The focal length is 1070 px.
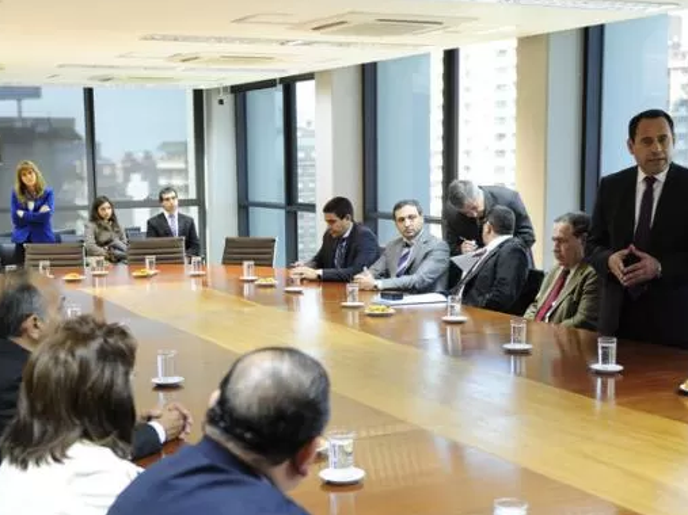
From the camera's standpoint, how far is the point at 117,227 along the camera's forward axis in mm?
11184

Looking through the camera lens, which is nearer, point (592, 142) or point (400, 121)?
point (592, 142)

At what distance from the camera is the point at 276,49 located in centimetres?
975

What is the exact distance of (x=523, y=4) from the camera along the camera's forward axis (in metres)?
7.16

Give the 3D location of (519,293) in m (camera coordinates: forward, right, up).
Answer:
(6.24, 1.02, -0.21)

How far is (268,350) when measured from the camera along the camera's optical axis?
1.90 metres

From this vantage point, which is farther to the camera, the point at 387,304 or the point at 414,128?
the point at 414,128

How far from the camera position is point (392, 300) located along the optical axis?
5.93m

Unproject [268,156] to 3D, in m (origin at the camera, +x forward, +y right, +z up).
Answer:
(14.90, -1.06, 1.39)

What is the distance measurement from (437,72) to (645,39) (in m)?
2.84

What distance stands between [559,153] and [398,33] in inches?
69.5

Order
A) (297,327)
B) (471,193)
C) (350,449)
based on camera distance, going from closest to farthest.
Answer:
(350,449), (297,327), (471,193)

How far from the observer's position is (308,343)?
15.5 ft

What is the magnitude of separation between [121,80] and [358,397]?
34.6 feet

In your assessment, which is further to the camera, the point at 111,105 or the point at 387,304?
the point at 111,105

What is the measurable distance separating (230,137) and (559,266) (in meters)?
10.5

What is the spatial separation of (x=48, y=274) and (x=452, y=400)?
5.22 m

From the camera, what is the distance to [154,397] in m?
3.66

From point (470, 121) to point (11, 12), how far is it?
16.3ft

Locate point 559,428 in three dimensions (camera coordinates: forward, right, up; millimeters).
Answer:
(3168, 642, -512)

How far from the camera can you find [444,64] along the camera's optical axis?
1101cm

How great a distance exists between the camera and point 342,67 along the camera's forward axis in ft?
39.3

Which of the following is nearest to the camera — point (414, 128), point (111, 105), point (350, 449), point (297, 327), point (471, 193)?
point (350, 449)
